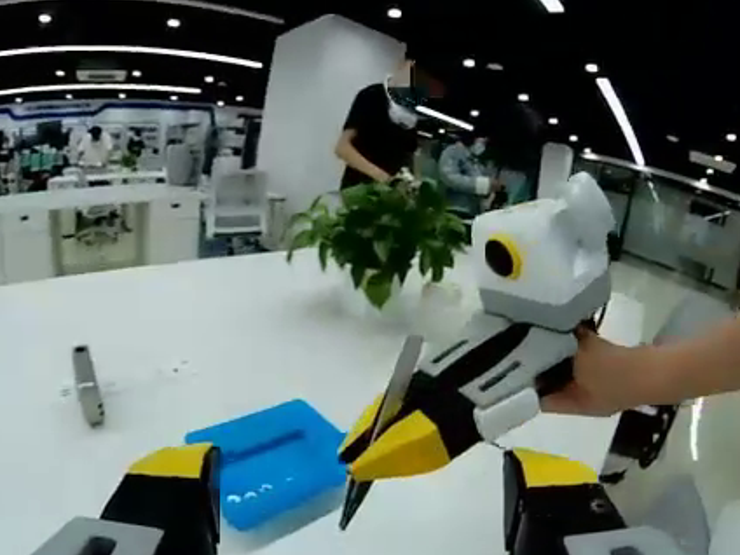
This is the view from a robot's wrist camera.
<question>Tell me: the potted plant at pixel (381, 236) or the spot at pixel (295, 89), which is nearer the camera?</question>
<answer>Pretty sure it's the potted plant at pixel (381, 236).</answer>
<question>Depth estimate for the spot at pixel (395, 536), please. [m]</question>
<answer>The camera is 0.323 m from the spot at pixel (395, 536).</answer>
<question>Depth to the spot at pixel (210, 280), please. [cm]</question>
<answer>93.4 cm from the camera.</answer>
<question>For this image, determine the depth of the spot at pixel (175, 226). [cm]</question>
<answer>Around 240.4 cm.</answer>
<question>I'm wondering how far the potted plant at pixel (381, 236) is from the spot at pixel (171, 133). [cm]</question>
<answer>approx 534.4 cm</answer>
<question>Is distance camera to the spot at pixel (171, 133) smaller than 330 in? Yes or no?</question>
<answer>Yes.</answer>
